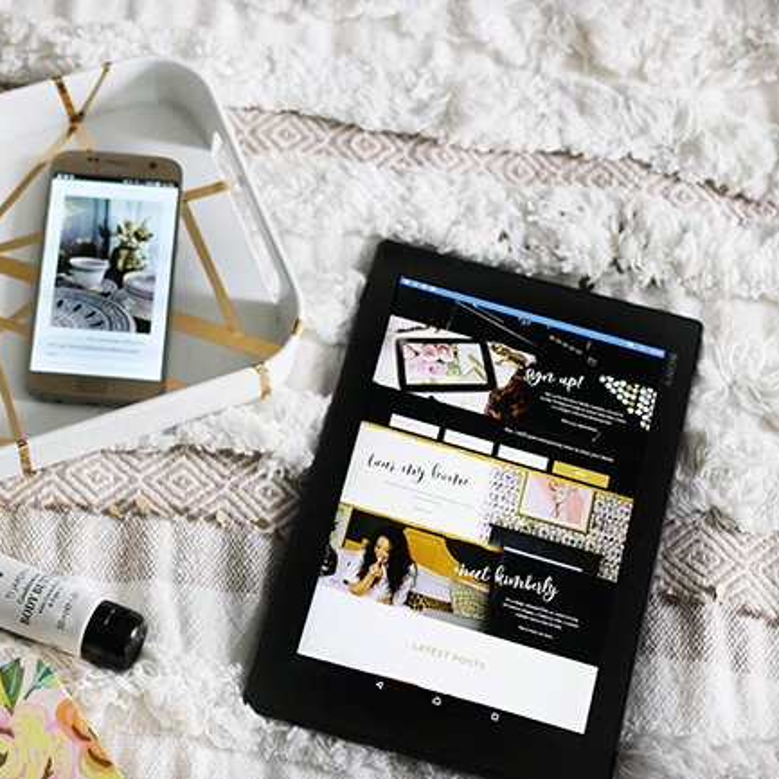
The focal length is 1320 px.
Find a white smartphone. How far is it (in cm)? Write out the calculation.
Position in the image: (105, 279)
Opposite edges: (90, 402), (121, 155)
Span in the image = √((121 - 90)² + (402 - 155)²) = 249 px
Physical span ≈ 13.4 cm
Depth = focal length · physical span / span in the image = 1320 · 13.4 / 249 = 71.0 cm
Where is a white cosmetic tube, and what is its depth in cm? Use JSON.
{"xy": [8, 594], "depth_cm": 66.0}
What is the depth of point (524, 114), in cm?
79.3
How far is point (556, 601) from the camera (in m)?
0.680
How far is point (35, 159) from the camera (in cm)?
74.6
